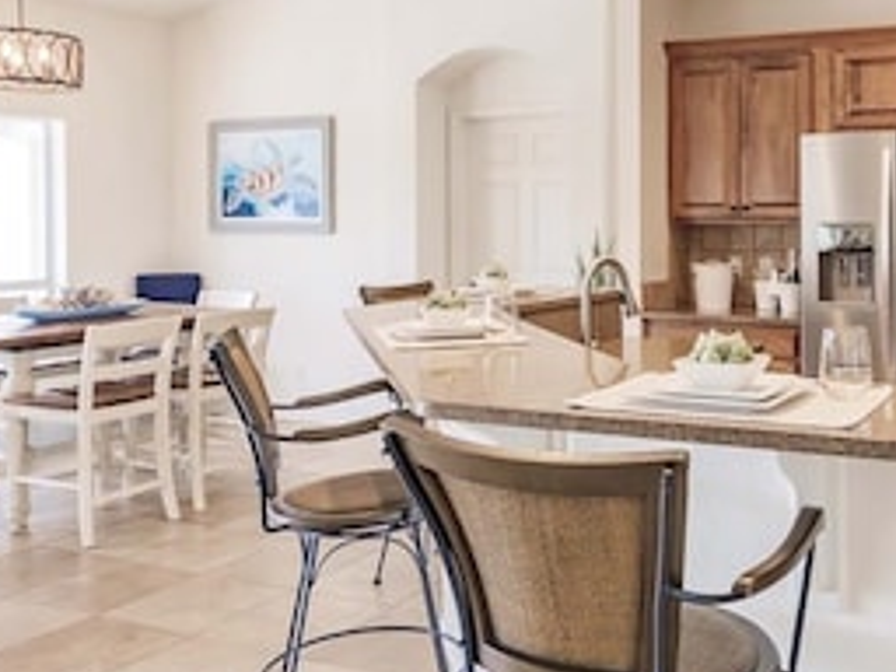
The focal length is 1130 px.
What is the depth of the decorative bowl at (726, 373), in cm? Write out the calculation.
Opposite edges: (675, 374), (764, 374)
Physical size ≈ 15.5 cm
Apparent size = 764 − 675 = 89 px
Depth = focal length × physical size ÷ apparent size = 1130 × 15.5 ÷ 89 = 196.8 cm
